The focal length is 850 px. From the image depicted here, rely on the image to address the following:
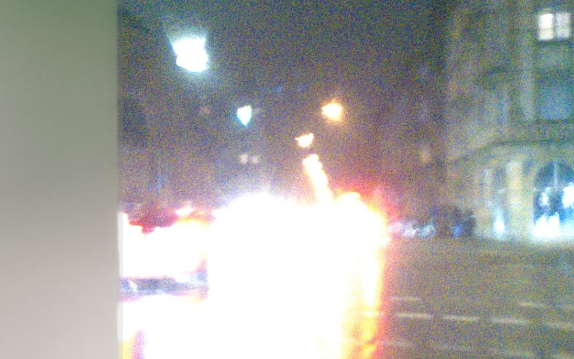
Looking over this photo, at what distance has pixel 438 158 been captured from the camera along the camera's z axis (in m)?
64.2

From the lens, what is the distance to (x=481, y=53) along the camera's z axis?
49.5m

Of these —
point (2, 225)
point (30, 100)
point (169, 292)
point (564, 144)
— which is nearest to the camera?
point (2, 225)

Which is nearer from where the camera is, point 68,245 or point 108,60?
point 68,245

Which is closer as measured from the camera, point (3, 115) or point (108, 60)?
point (3, 115)

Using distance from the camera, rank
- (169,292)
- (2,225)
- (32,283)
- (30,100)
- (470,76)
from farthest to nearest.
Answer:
(30,100)
(470,76)
(169,292)
(32,283)
(2,225)

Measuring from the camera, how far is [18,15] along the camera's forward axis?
6956cm

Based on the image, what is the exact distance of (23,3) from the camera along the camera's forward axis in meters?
68.8

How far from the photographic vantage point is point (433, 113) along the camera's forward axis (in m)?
64.0

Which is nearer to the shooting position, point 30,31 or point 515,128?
point 515,128

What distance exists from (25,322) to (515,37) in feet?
116

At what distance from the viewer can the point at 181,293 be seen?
1631 cm

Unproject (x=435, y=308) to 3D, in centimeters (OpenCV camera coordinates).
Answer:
(200, 167, 1126)

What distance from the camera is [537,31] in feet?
131

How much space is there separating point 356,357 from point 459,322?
286 cm

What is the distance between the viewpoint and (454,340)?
8.79 m

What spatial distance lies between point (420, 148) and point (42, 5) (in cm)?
3329

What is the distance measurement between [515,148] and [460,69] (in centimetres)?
1902

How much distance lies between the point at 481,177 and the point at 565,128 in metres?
10.4

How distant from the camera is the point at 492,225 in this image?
45.7 m

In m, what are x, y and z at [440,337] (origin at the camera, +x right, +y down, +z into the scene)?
(1.69, 1.67, 9.20)

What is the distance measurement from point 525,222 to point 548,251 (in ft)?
5.63

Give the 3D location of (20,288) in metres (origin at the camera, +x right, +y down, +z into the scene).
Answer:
(-2.54, 1.00, 8.37)
